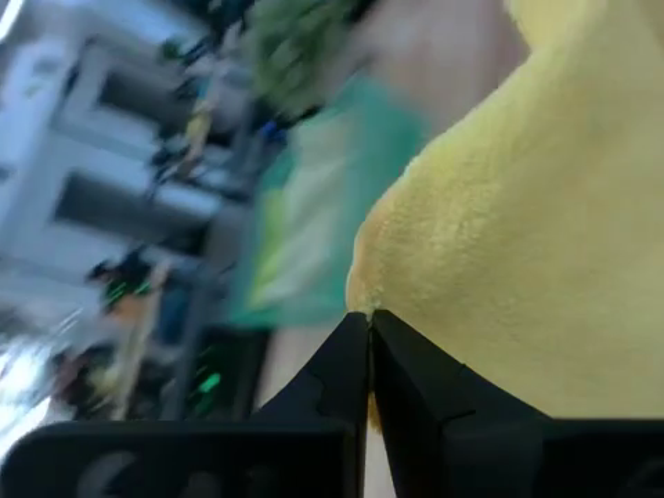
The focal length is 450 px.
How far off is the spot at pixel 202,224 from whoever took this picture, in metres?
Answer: I'd estimate 3.516 m.
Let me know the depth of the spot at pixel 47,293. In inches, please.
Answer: I'd estimate 119.2 in.
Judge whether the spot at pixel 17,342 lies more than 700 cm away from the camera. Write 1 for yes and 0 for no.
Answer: 0
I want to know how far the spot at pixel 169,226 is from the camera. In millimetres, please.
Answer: 3428 mm or so.
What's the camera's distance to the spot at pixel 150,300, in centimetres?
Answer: Estimated at 301.2 cm.
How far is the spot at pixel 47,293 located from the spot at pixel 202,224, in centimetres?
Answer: Straight line: 117.0 cm.
